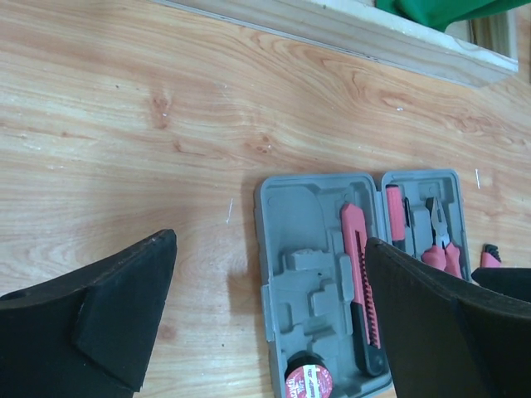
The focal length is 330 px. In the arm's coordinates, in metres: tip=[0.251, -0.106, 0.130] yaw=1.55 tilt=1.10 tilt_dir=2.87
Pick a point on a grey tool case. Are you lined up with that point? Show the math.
Grey tool case: at (304, 263)
Where the gripper would land if it went straight down: (202, 246)
Error right in the picture ≈ 0.081 m
Error up in the picture ≈ -0.011 m
Picture right, in the arm's axes = (cos(yaw), sin(yaw)) = (cos(1.55), sin(1.55)) = (0.021, 1.000)
Picture up, in the arm's axes = (-sin(yaw), cos(yaw)) = (-1.000, 0.021)
Move = error right × picture right + error up × picture up = 0.081 × (0.021, 1.000) + (-0.011) × (-1.000, 0.021) = (0.013, 0.081) m
Target = tip + move = (0.251, -0.106) + (0.013, 0.081) = (0.264, -0.025) m
Distance to move = √(0.013² + 0.081²) = 0.082 m
Lined up (within 0.02 m)? 0.082 ≥ 0.02, so no
